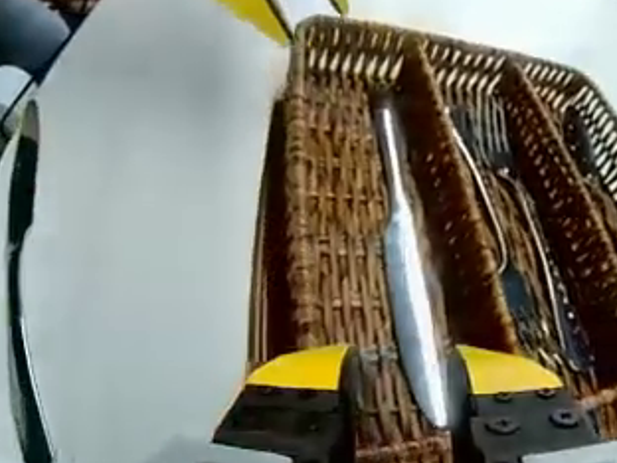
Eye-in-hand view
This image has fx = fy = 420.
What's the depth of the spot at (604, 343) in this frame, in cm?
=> 17.8 cm.
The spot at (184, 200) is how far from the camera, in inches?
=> 8.5 in.
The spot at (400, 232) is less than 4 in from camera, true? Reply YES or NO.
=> NO.
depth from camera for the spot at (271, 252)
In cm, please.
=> 20.4 cm.
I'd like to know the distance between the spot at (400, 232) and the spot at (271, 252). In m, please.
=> 0.067 m.
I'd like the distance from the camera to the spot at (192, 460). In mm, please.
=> 68 mm.
